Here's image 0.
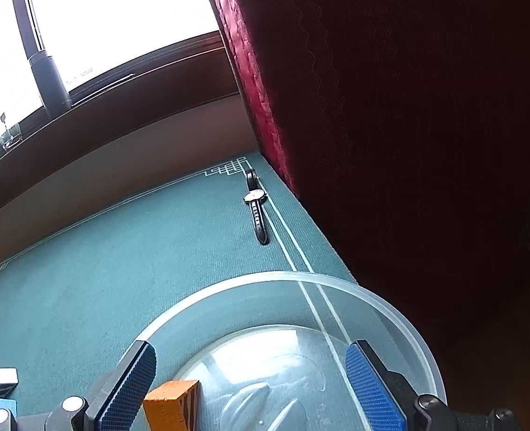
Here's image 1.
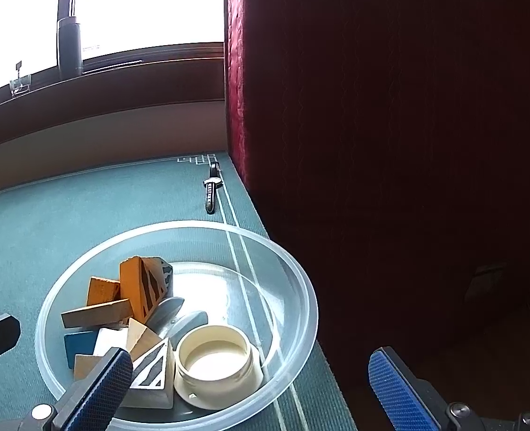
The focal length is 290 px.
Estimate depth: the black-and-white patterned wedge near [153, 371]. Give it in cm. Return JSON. {"value_cm": 14.9}
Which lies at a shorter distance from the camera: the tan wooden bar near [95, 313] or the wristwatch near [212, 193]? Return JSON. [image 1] {"value": "tan wooden bar"}
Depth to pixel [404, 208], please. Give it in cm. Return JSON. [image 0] {"value_cm": 46.0}
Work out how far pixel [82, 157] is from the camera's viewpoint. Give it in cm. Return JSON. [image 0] {"value_cm": 56.1}
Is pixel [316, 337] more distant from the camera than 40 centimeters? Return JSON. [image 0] {"value": false}
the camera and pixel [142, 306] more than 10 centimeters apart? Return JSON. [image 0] {"value": true}
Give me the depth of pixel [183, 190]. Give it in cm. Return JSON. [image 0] {"value_cm": 51.7}
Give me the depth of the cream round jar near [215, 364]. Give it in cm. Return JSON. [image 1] {"value_cm": 17.6}
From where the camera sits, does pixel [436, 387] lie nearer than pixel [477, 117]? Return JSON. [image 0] {"value": true}
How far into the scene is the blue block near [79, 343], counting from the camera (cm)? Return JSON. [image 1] {"value_cm": 17.1}
